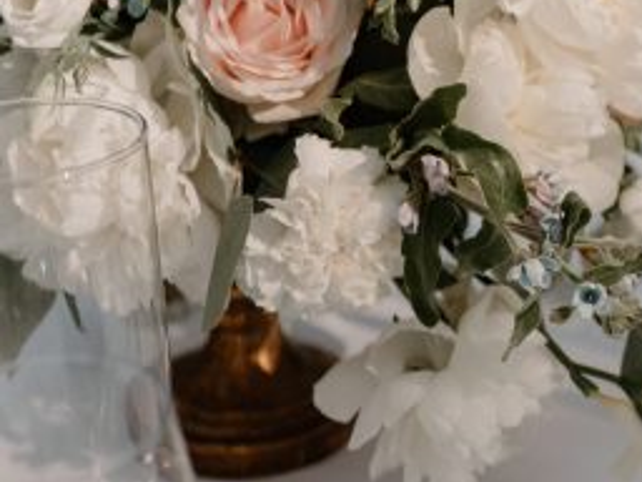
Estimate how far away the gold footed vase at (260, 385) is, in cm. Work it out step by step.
Opposite edges: (235, 292), (235, 480)
Actual size ≈ 11.6 cm
Apparent size = 480 − 292 = 188 px
Focal length ≈ 1480 px
Depth = focal length × actual size ÷ apparent size = 1480 × 11.6 ÷ 188 = 91.3 cm
